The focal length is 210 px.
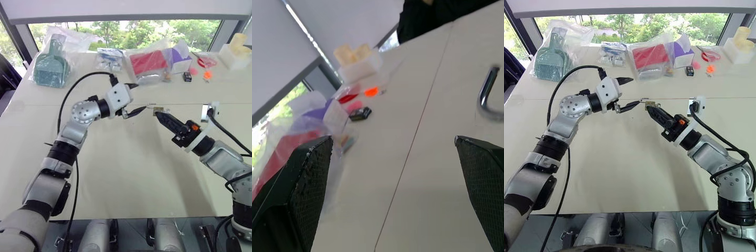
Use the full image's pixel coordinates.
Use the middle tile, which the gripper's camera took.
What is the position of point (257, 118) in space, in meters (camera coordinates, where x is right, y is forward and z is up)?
(-0.404, 0.688, 0.024)

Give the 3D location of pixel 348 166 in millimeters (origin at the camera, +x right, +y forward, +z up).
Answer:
(-47, 326, -64)

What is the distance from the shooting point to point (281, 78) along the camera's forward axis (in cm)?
77.5

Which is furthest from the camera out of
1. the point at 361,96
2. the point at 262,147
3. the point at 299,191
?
the point at 361,96

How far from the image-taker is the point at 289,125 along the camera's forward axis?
0.384 m

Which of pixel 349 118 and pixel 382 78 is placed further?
pixel 382 78

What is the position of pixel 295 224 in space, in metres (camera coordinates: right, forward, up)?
(-0.024, 0.060, -0.029)

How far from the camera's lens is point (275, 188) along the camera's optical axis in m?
0.060

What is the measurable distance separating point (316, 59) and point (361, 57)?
0.380 meters

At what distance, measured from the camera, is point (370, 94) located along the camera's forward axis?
0.506m

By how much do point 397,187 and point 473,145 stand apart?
0.177 m

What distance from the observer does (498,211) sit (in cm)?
6.8

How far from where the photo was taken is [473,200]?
85mm

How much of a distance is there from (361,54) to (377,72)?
2.81 inches

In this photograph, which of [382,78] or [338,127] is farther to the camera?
[382,78]

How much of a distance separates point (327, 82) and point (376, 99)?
21.42 inches

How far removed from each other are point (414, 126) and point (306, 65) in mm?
700

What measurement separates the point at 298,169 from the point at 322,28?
1000mm

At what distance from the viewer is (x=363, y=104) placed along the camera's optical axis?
478 mm

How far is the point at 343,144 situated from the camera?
349mm

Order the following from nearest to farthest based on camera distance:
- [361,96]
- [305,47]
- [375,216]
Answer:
1. [375,216]
2. [361,96]
3. [305,47]

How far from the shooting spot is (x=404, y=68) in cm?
52.6
